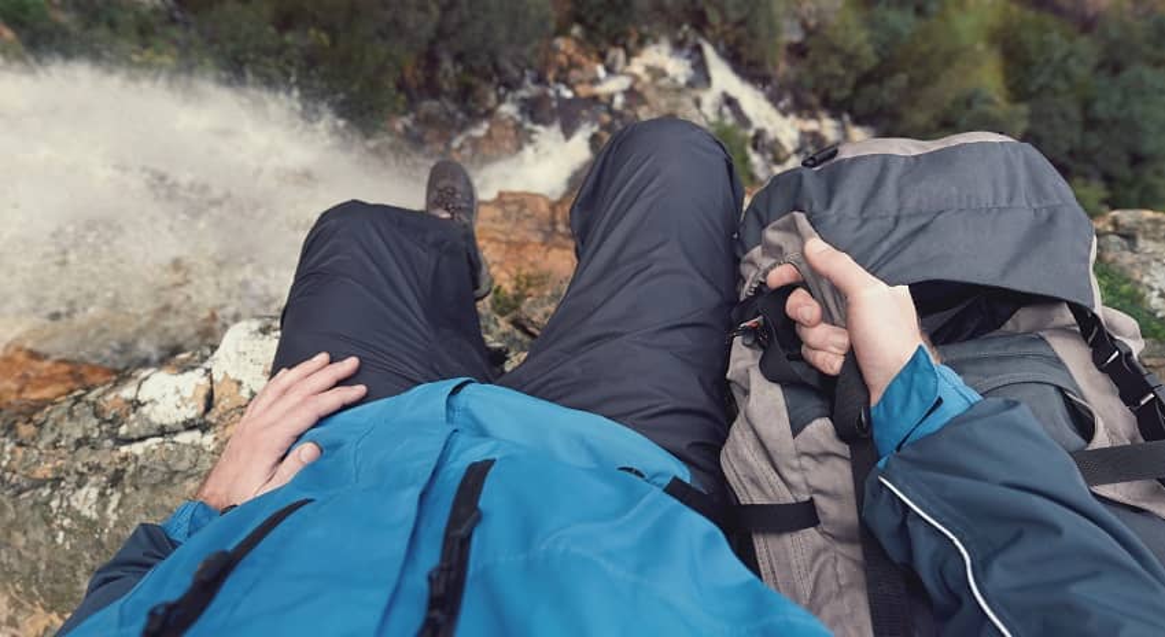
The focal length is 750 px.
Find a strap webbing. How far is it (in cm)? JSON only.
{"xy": [745, 511], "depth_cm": 65.3}
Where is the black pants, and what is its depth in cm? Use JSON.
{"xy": [598, 321], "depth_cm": 77.5}
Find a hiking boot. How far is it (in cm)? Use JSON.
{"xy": [459, 212], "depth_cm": 130.4}
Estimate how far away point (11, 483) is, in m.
1.019
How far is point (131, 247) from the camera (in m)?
1.568
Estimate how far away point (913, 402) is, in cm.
57.1
